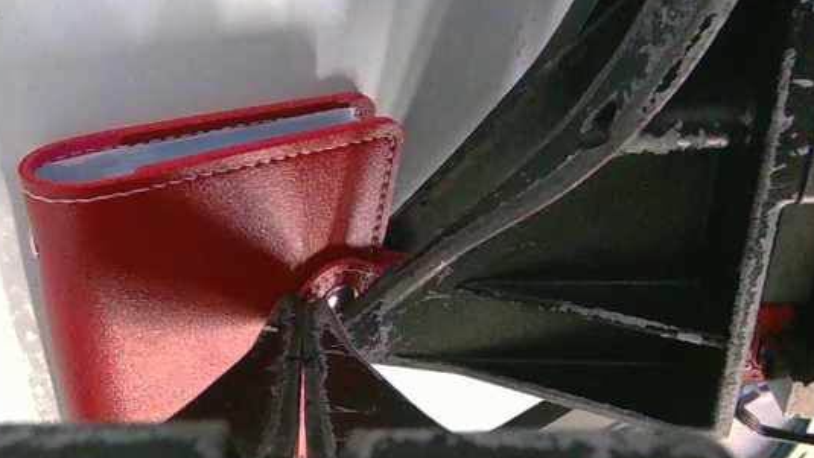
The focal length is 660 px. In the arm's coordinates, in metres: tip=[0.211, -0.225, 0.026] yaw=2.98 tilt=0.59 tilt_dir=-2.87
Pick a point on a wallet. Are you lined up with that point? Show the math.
Wallet: pixel (206, 213)
Spot straight below the gripper: (284, 289)
Error right in the picture: about -0.017 m
Error up in the picture: about 0.028 m
Picture right, in the arm's axes = (cos(yaw), sin(yaw)) = (cos(2.98), sin(2.98)) = (-0.987, 0.161)
Picture up, in the arm's axes = (-sin(yaw), cos(yaw)) = (-0.161, -0.987)
Move = error right * picture right + error up * picture up = -0.017 * (-0.987, 0.161) + 0.028 * (-0.161, -0.987) = (0.012, -0.030) m
New position = tip + move = (0.211, -0.225) + (0.012, -0.030) = (0.223, -0.255) m
Length of the move = sqrt(0.012^2 + (-0.030)^2) = 0.032 m
Lined up (within 0.02 m)? 0.032 >= 0.02, so no
